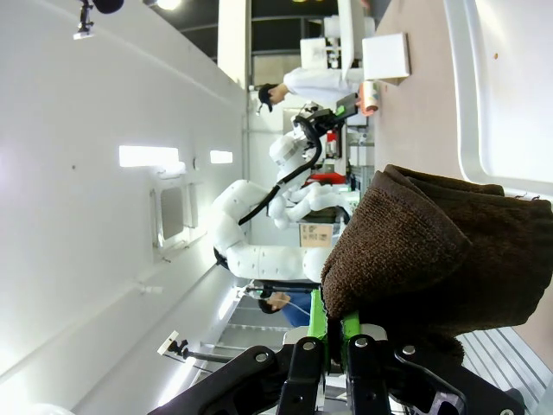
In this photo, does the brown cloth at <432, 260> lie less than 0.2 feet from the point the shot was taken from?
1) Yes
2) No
2) No
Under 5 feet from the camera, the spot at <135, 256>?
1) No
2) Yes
1) No
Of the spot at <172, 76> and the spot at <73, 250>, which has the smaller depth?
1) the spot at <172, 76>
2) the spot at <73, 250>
2) the spot at <73, 250>
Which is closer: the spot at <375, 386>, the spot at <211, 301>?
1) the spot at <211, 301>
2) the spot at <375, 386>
2) the spot at <375, 386>
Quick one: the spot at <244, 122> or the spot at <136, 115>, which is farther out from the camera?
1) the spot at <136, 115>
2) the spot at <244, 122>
2) the spot at <244, 122>
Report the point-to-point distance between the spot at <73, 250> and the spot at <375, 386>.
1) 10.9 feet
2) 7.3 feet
2) 7.3 feet
